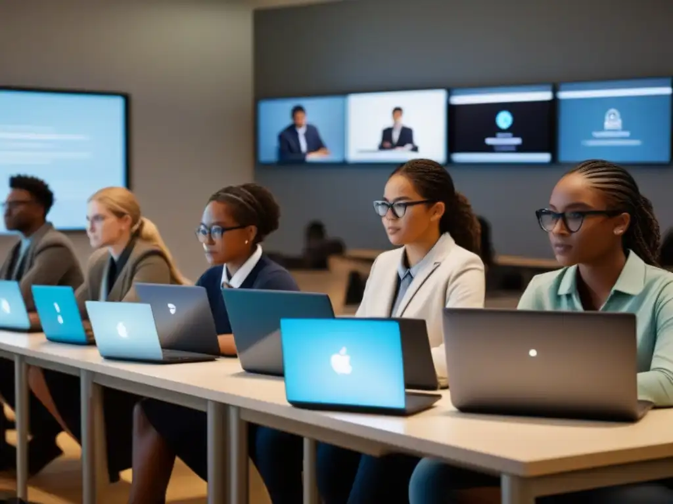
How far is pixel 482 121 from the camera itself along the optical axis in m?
6.91

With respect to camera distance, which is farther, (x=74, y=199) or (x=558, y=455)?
(x=74, y=199)

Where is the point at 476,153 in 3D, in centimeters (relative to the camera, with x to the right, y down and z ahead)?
(88, -62, 695)

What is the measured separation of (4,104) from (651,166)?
408 centimetres

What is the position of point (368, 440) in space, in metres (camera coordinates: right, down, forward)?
(0.06, 0.38, 2.23)

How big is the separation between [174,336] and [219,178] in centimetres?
515

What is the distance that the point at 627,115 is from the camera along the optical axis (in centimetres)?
621

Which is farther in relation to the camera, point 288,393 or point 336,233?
point 336,233

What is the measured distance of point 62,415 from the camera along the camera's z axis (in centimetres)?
396

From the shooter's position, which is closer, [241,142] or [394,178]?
[394,178]

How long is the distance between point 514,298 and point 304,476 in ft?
12.9

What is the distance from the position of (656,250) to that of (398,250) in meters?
0.83

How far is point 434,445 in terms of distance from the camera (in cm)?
203

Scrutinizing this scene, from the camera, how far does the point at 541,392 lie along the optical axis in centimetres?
216

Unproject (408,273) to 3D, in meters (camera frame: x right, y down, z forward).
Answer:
(0.20, 0.06, 3.14)

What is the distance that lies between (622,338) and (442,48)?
17.5 feet

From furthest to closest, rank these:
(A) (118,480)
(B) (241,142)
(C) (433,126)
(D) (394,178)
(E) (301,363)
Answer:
(B) (241,142), (C) (433,126), (A) (118,480), (D) (394,178), (E) (301,363)

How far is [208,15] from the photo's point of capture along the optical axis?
818cm

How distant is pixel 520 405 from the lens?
7.22 feet

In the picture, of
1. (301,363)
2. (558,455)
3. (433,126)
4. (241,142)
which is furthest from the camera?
(241,142)

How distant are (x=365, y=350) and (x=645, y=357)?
0.64 m

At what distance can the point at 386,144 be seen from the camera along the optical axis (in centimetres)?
742

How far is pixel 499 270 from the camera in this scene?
21.9 feet
